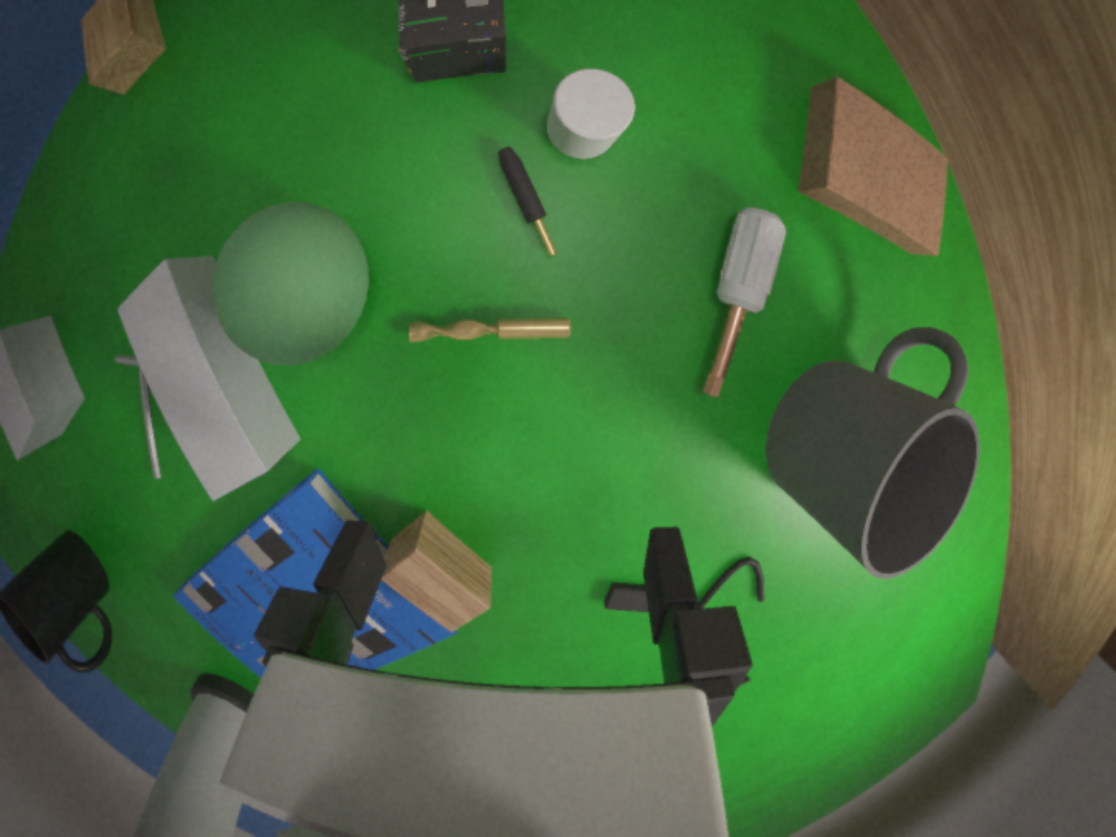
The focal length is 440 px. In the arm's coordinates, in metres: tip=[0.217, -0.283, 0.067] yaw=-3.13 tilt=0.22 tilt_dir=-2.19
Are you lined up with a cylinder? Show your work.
Cylinder: pixel (589, 112)
Going straight down, the gripper lands at: (506, 444)
Gap right in the image ≈ 0.037 m
Gap up in the image ≈ 0.148 m
Image right, in the arm's axes = (cos(yaw), sin(yaw)) = (cos(-3.13), sin(-3.13)) = (-1.000, -0.012)
Image up, in the arm's axes = (-sin(yaw), cos(yaw)) = (0.012, -1.000)
Move = gap right × image right + gap up × image up = 0.037 × (-1.000, -0.012) + 0.148 × (0.012, -1.000) = (-0.035, -0.148) m
Goal = tip + move = (0.217, -0.283) + (-0.035, -0.148) = (0.182, -0.431) m
Distance to move = √((-0.035)² + (-0.148)²) = 0.152 m
Lined up (within 0.02 m)? 0.152 ≥ 0.02, so no
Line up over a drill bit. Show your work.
Drill bit: pixel (499, 329)
Going straight down, the gripper lands at: (506, 444)
Gap right in the image ≈ 0.000 m
Gap up in the image ≈ 0.059 m
Image right, in the arm's axes = (cos(yaw), sin(yaw)) = (cos(-3.13), sin(-3.13)) = (-1.000, -0.012)
Image up, in the arm's axes = (-sin(yaw), cos(yaw)) = (0.012, -1.000)
Move = gap right × image right + gap up × image up = 0.000 × (-1.000, -0.012) + 0.059 × (0.012, -1.000) = (0.001, -0.059) m
Goal = tip + move = (0.217, -0.283) + (0.001, -0.059) = (0.218, -0.342) m
Distance to move = √(0.001² + (-0.059)²) = 0.059 m
Lined up already (within 0.02 m)? 0.059 ≥ 0.02, so no
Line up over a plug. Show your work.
Plug: pixel (524, 194)
Going straight down, the gripper lands at: (506, 444)
Gap right in the image ≈ 0.012 m
Gap up in the image ≈ 0.118 m
Image right, in the arm's axes = (cos(yaw), sin(yaw)) = (cos(-3.13), sin(-3.13)) = (-1.000, -0.012)
Image up, in the arm's axes = (-sin(yaw), cos(yaw)) = (0.012, -1.000)
Move = gap right × image right + gap up × image up = 0.012 × (-1.000, -0.012) + 0.118 × (0.012, -1.000) = (-0.011, -0.118) m
Goal = tip + move = (0.217, -0.283) + (-0.011, -0.118) = (0.206, -0.401) m
Distance to move = √((-0.011)² + (-0.118)²) = 0.119 m
Lined up already (within 0.02 m)? 0.119 ≥ 0.02, so no
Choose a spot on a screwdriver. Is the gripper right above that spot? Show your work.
Screwdriver: pixel (744, 281)
Going straight down, the gripper lands at: (506, 444)
Gap right in the image ≈ 0.108 m
Gap up in the image ≈ 0.081 m
Image right, in the arm's axes = (cos(yaw), sin(yaw)) = (cos(-3.13), sin(-3.13)) = (-1.000, -0.012)
Image up, in the arm's axes = (-sin(yaw), cos(yaw)) = (0.012, -1.000)
Move = gap right × image right + gap up × image up = 0.108 × (-1.000, -0.012) + 0.081 × (0.012, -1.000) = (-0.107, -0.082) m
Goal = tip + move = (0.217, -0.283) + (-0.107, -0.082) = (0.110, -0.365) m
Distance to move = √((-0.107)² + (-0.082)²) = 0.135 m
Lined up (within 0.02 m)? 0.135 ≥ 0.02, so no
